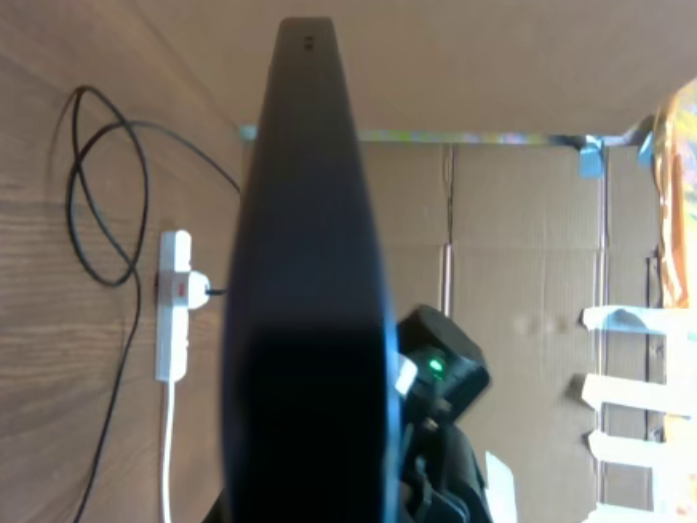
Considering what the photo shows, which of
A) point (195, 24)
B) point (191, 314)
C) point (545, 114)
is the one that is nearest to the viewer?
point (195, 24)

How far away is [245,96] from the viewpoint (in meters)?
0.902

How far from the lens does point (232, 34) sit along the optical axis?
0.692 metres

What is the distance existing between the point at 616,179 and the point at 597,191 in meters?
0.045

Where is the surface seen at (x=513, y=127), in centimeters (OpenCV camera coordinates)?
(31.8, -26.0, 102.5)

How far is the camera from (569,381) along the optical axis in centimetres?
106.9

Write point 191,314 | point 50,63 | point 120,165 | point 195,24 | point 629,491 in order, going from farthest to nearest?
point 629,491
point 191,314
point 195,24
point 120,165
point 50,63

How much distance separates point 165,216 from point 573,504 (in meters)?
0.956

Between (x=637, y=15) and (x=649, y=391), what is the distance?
73.7 centimetres

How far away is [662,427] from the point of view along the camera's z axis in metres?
1.055

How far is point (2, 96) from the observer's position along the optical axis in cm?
39.2

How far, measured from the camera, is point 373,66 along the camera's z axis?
2.563 ft

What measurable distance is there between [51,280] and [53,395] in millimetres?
108

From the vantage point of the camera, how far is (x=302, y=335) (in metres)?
0.052

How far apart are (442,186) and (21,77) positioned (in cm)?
83.2

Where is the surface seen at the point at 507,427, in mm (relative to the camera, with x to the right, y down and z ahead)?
(321, 338, 1070)

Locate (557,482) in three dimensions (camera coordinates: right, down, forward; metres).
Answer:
(0.417, 0.443, 1.060)

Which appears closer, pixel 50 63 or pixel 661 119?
pixel 50 63

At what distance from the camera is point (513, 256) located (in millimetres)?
1088

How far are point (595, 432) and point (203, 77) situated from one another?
39.13 inches

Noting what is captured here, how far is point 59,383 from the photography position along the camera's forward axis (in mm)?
478

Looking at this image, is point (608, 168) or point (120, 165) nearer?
point (120, 165)

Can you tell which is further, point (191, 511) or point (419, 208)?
point (419, 208)
